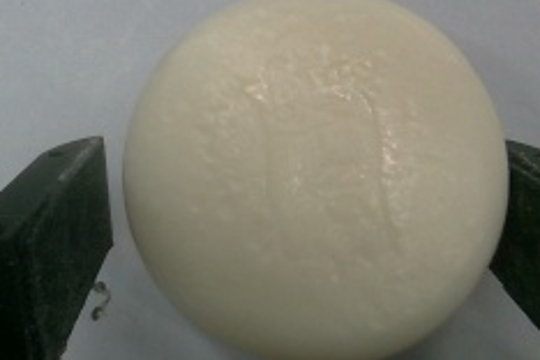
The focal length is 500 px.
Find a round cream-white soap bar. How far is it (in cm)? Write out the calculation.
Position in the image: (315, 169)
Opposite edges: (125, 178), (506, 178)
Apparent size = 506 - 125 = 381 px
True size ≈ 5.4 cm
Depth = focal length * true size / apparent size = 500 * 5.4 / 381 = 7.1 cm
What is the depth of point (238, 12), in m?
0.087
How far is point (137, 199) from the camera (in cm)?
7.5
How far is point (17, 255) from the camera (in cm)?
6.2
